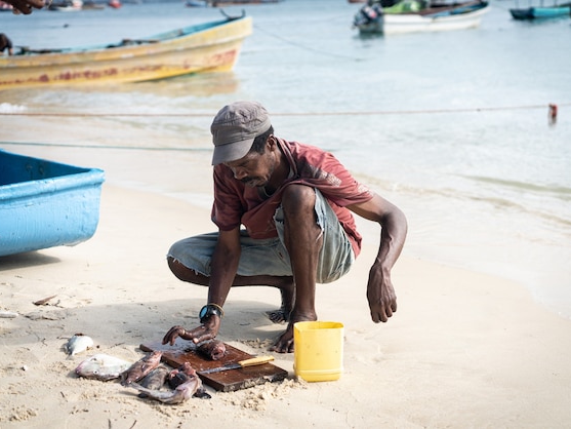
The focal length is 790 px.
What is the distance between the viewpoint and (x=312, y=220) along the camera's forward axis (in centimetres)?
309

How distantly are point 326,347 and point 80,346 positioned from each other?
0.99m

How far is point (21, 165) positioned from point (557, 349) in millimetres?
3251

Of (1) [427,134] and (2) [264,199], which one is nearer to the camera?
(2) [264,199]

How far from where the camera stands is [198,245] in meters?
3.43

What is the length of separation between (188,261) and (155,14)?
73.5 m

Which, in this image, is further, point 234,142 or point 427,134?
point 427,134

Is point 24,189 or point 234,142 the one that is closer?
point 234,142

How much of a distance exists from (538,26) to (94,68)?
1032 inches

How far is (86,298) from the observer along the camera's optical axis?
383 centimetres

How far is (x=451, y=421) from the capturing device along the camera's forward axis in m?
2.65

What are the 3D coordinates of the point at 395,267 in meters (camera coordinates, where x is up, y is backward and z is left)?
(-0.32, -4.77, -0.66)

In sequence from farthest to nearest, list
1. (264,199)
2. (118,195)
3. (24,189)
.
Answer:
(118,195)
(24,189)
(264,199)

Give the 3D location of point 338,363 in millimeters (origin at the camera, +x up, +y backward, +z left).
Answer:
(-548, -2907, -196)

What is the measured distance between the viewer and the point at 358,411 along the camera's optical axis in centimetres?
269

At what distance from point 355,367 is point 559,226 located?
374 centimetres

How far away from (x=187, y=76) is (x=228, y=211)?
15334 mm

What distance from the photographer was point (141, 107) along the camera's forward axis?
47.4 feet

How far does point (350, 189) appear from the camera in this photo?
3.13 m

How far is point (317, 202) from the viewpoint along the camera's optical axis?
10.1ft

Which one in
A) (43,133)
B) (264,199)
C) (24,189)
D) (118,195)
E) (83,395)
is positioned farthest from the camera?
(43,133)

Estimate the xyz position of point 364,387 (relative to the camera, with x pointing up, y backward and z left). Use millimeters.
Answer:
(-631, -2888, -288)

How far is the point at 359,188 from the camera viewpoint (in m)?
3.17
